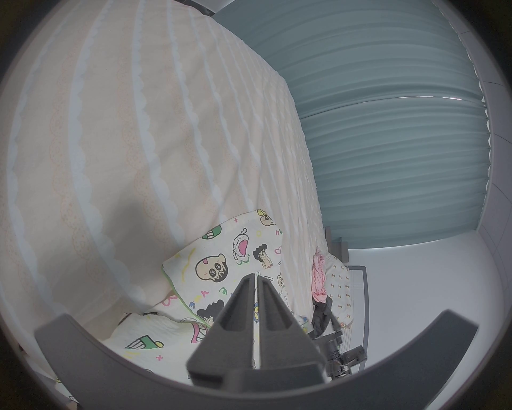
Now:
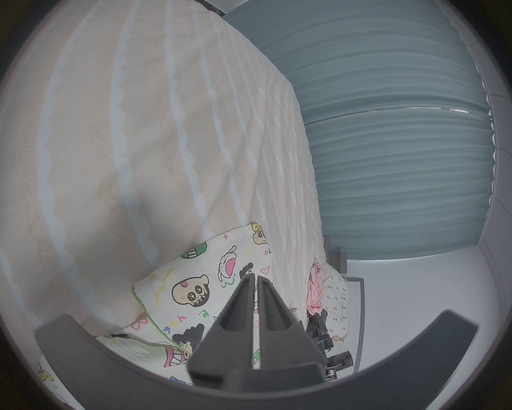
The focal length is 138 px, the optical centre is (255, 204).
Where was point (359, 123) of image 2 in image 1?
[353, 115]
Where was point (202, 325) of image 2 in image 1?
[221, 301]
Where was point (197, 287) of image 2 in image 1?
[216, 265]
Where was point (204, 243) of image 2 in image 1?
[219, 225]
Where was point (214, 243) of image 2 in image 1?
[227, 226]
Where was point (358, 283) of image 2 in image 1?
[360, 271]
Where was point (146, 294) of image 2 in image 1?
[173, 272]
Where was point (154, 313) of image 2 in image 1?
[180, 289]
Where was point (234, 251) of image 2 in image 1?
[246, 233]
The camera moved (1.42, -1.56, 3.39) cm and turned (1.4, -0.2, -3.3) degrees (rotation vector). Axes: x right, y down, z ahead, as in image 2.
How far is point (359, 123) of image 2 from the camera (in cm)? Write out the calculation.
In image 1: (353, 115)
Lens distortion: too large to triangulate
Depth: about 87.6 cm
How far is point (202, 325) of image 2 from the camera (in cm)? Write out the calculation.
In image 1: (221, 301)
Lens distortion: too large to triangulate
Depth: about 14.3 cm
